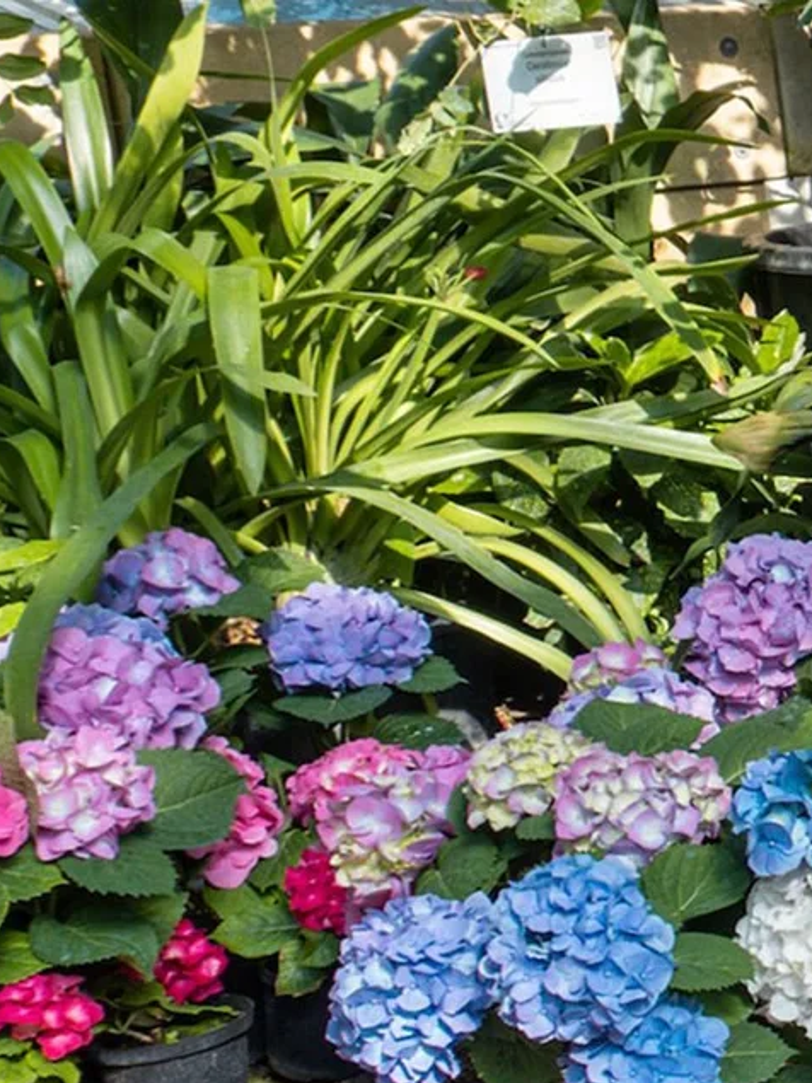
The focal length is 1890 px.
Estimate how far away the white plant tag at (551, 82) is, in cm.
284.6
